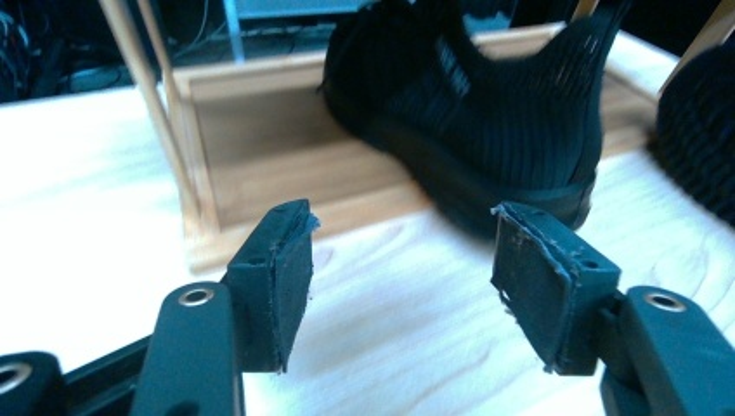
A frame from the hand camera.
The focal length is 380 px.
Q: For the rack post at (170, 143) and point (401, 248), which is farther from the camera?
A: Point (401, 248) is the farther one.
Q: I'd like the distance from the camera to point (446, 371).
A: I'd say 0.189 m.
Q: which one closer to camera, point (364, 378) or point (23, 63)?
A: Point (364, 378) is in front.
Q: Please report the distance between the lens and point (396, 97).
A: About 0.253 m.
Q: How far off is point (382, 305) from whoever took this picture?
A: 0.211 m, roughly.
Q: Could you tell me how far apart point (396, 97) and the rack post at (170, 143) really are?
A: Around 0.141 m, point to point.
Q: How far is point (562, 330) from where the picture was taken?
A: Point (562, 330) sits about 0.073 m away.
